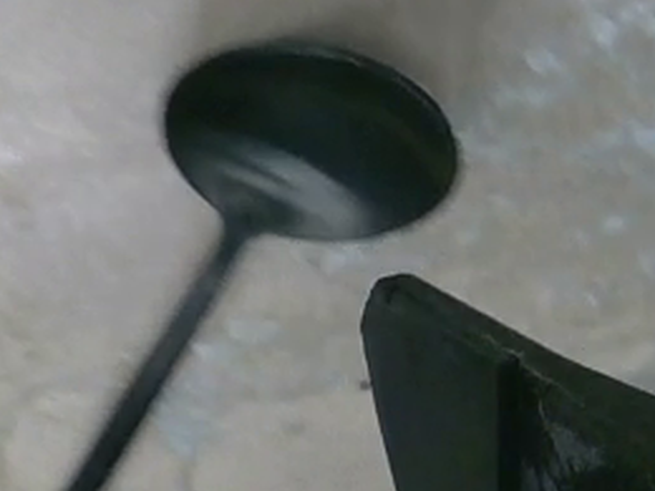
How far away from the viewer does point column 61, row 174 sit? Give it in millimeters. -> Depth: 209 mm.
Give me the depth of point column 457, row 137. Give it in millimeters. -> Roughly 203 mm.
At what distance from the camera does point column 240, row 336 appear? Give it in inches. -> 9.0 in, roughly.
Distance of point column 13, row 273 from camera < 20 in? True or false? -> true
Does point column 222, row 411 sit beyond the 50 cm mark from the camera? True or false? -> false
